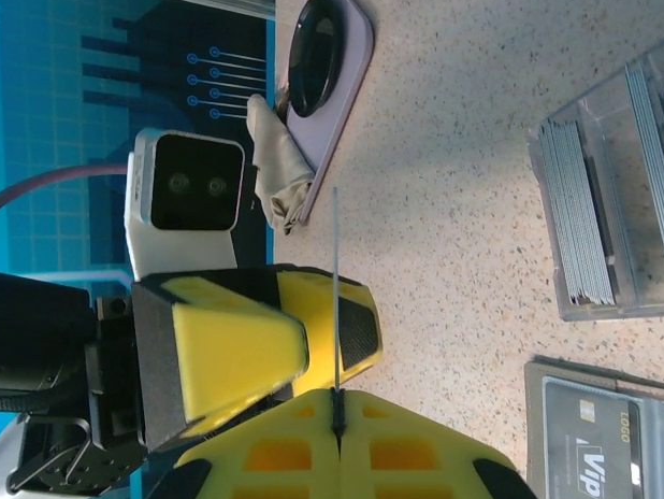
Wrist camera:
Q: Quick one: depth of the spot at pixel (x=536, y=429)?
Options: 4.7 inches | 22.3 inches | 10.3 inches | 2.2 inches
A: 10.3 inches
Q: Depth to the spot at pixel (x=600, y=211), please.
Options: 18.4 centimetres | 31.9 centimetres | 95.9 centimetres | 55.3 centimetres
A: 18.4 centimetres
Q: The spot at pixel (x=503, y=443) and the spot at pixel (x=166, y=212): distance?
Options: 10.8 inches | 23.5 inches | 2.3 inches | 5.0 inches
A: 10.8 inches
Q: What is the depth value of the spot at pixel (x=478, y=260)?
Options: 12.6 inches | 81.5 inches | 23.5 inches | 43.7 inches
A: 12.6 inches
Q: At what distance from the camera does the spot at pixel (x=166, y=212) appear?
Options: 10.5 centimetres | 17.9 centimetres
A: 17.9 centimetres
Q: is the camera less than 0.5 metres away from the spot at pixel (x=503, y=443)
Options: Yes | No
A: Yes
